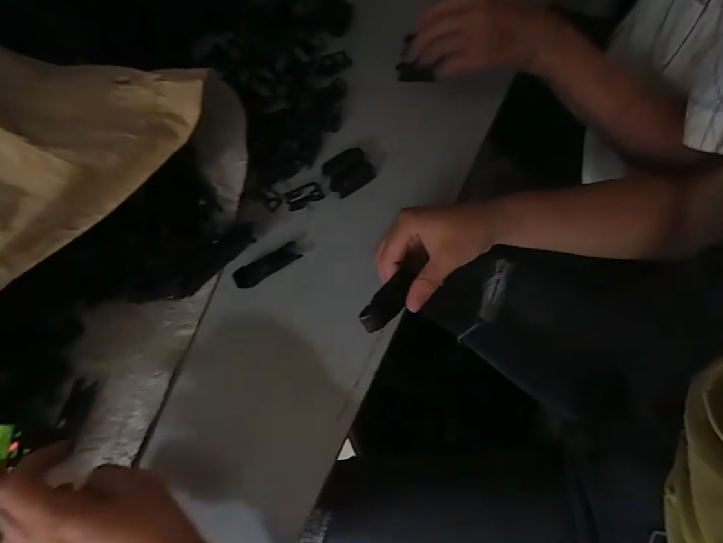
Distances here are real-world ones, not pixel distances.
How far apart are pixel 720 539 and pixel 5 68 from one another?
55.3cm

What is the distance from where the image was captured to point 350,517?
1.339 feet

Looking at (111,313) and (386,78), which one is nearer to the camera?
(111,313)

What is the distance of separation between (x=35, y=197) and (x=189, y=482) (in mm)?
240

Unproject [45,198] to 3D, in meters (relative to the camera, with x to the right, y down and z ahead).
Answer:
(-0.200, -0.046, 0.249)

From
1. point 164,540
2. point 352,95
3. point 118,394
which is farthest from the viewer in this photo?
point 352,95

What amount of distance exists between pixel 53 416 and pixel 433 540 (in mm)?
370

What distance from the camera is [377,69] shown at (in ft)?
1.608

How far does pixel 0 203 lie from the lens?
23.9cm

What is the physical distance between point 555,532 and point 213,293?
399 millimetres

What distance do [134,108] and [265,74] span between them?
251 mm

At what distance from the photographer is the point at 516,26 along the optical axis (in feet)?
1.209

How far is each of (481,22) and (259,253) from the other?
1.008 ft

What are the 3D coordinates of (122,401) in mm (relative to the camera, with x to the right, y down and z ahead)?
(-212, 115, 349)

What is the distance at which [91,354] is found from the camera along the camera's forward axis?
1.188ft

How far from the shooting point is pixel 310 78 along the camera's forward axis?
495 millimetres

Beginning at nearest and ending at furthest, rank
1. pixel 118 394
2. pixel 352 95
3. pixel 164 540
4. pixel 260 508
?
pixel 164 540 < pixel 260 508 < pixel 118 394 < pixel 352 95

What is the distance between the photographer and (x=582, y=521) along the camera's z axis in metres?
0.371

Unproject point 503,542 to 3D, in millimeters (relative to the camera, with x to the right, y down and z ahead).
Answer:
(137, 261, 380)

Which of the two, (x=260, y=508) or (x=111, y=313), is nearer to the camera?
(x=260, y=508)

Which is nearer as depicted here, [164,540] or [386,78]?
[164,540]

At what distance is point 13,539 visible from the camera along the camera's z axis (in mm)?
236

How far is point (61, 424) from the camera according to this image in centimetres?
33.4
